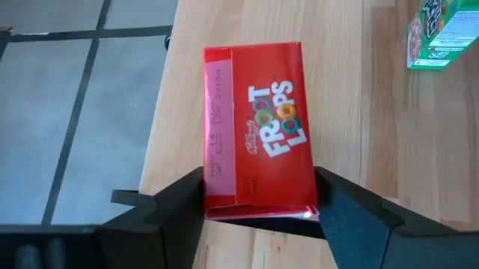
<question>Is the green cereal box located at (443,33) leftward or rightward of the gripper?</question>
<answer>right</answer>
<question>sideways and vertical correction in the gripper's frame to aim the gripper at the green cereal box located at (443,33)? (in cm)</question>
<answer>21.3 centimetres to the right, then 7.2 centimetres up</answer>
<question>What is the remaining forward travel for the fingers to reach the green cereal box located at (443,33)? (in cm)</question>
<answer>19.3 centimetres</answer>
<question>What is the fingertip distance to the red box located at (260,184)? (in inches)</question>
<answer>0.8 inches</answer>
